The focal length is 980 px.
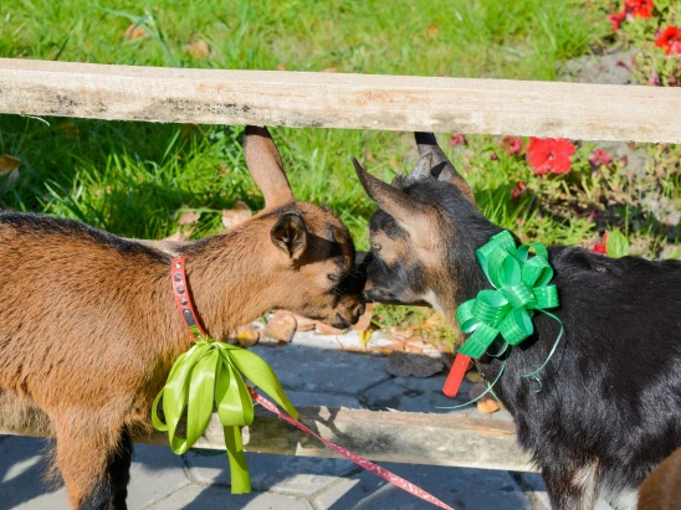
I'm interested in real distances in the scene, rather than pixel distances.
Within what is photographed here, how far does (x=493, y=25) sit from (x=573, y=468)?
3.73 m

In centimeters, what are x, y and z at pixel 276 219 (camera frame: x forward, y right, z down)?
(355, -23, -13)

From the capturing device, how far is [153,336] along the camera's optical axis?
11.3 ft

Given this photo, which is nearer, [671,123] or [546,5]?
[671,123]

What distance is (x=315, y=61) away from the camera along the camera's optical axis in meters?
6.35

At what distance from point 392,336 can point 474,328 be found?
1.96 metres

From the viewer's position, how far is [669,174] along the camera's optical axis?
221 inches

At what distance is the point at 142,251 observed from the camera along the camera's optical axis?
3.65 meters

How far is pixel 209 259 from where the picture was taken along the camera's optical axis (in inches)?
139

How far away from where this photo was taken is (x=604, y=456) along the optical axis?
3447mm

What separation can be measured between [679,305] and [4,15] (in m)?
5.25

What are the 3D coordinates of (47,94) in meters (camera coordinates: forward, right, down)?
(3.66, -1.09, -0.60)

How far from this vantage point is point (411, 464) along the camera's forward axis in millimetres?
4516

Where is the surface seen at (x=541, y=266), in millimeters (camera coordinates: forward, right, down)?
(3271, 667, 37)

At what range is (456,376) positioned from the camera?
11.6 ft

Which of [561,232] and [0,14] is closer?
[561,232]

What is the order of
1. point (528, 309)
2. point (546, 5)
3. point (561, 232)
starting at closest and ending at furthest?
point (528, 309) → point (561, 232) → point (546, 5)

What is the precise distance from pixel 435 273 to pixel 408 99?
64 cm

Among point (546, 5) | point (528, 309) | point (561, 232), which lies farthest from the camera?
point (546, 5)

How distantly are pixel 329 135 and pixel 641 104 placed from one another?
8.57 feet

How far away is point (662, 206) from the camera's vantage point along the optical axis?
571 centimetres

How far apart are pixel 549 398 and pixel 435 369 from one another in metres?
1.60

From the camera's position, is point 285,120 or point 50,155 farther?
point 50,155
